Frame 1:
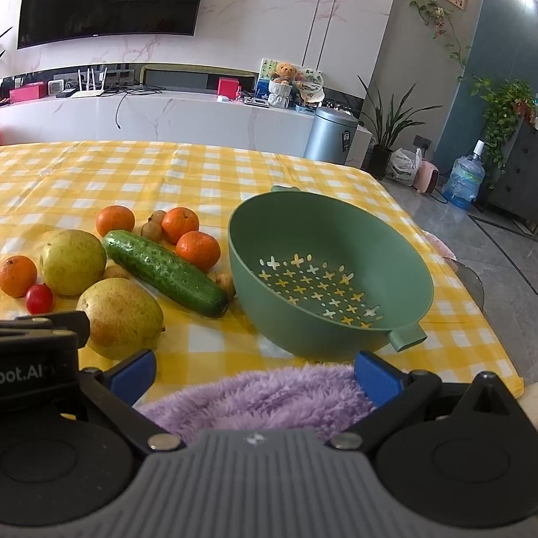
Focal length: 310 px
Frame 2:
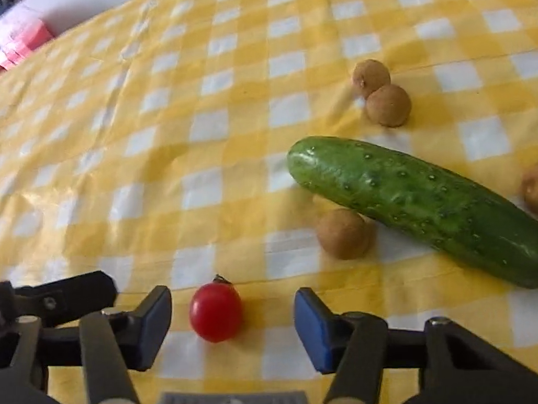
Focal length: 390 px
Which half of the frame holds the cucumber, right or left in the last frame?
right

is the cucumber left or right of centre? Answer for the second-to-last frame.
left

